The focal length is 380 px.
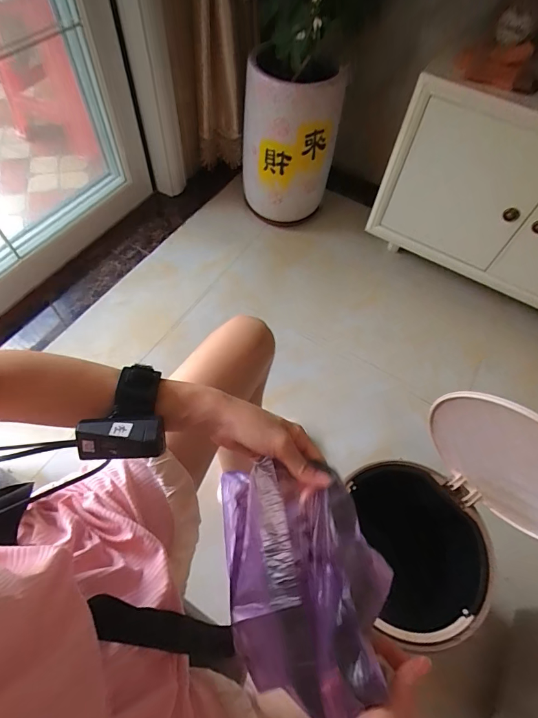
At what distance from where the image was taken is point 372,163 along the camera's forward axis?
1532 mm

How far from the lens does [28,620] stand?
0.777ft

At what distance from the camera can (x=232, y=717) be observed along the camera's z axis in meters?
0.375

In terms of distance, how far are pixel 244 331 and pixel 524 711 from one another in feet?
2.339

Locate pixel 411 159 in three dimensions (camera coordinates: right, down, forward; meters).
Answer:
(0.362, -0.507, 0.965)

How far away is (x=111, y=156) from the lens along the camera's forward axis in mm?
1302

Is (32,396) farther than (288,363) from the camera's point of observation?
No

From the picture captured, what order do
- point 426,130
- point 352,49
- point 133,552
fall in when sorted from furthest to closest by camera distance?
point 352,49 > point 426,130 > point 133,552

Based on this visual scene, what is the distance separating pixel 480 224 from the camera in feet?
3.310

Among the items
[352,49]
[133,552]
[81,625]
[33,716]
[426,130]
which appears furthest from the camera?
[352,49]

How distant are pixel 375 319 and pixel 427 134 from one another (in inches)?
18.38

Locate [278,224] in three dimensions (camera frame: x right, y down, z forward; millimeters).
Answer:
(29, -423, 1196)

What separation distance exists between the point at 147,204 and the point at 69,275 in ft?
1.053

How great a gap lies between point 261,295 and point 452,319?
553mm

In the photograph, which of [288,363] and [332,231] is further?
[332,231]

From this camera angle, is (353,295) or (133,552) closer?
(133,552)

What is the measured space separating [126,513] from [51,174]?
4.283 feet

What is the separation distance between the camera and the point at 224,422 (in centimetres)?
34.9

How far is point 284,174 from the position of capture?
1.065 m

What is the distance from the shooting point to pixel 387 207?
107.6cm

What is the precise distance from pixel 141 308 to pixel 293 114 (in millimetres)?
637

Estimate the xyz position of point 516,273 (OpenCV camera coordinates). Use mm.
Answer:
(672, -232, 1034)

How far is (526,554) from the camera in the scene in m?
0.825
